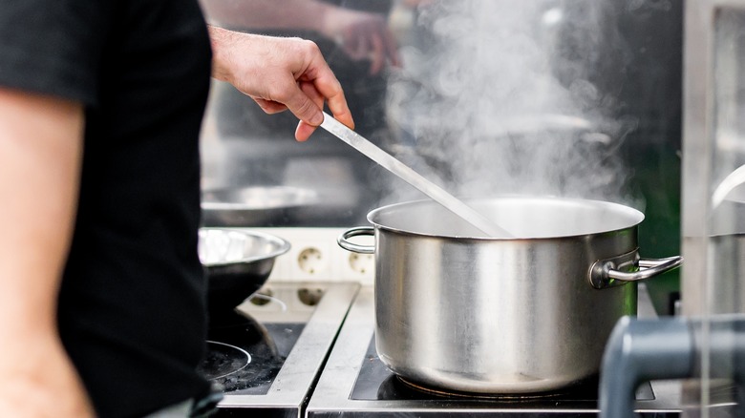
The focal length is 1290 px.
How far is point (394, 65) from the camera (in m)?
1.926
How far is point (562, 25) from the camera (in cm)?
189.2
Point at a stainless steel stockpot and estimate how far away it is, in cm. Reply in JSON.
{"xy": [501, 291], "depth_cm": 140.6}
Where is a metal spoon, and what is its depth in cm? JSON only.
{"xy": [413, 178], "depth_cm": 151.1}
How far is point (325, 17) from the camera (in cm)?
193.3
